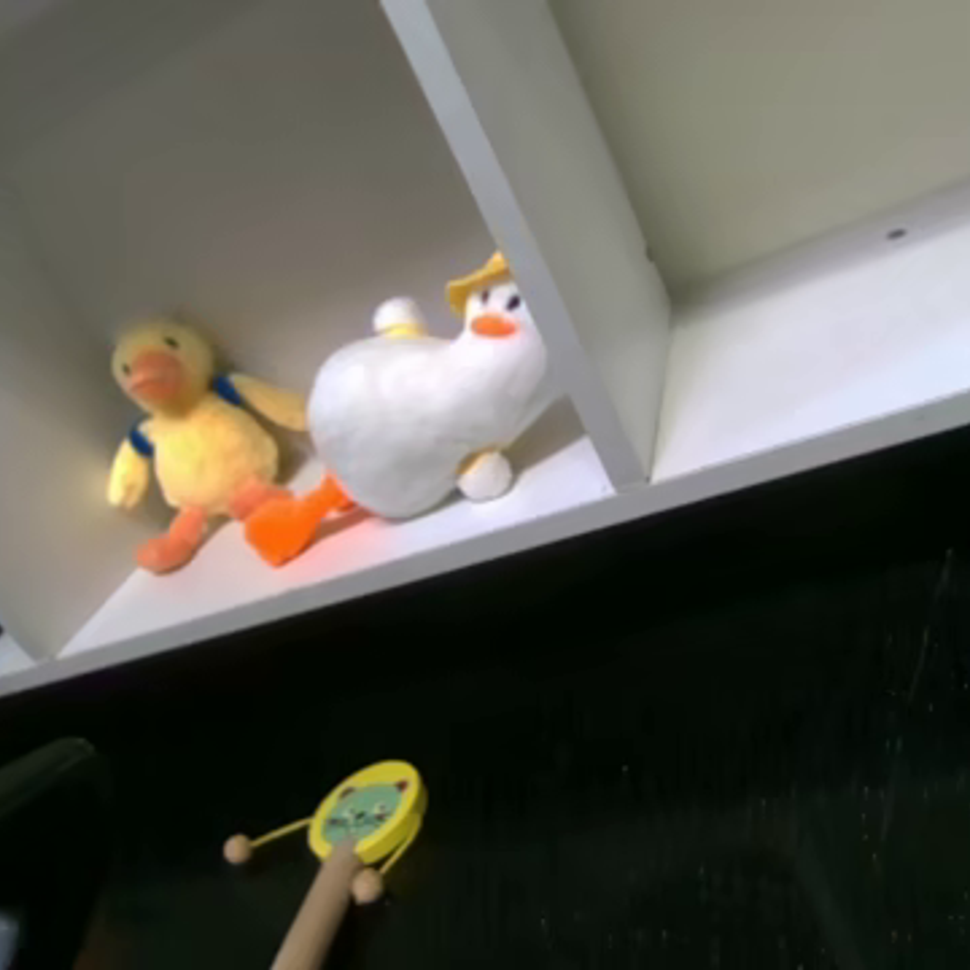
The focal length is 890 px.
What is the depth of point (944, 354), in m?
0.300
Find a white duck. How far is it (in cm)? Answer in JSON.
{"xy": [424, 402], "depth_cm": 34.7}
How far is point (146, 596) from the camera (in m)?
0.447
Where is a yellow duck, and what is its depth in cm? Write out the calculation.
Position in the image: (198, 443)
Edges: (121, 444), (274, 450)
Apparent size = sqrt((274 - 121)^2 + (450 - 444)^2) = 153 px
Actual size: about 8.6 cm
Distance from the camera = focal length * actual size / apparent size = 890 * 8.6 / 153 = 50.0 cm
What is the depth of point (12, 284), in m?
0.473
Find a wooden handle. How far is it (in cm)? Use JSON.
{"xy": [311, 933], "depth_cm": 30.9}
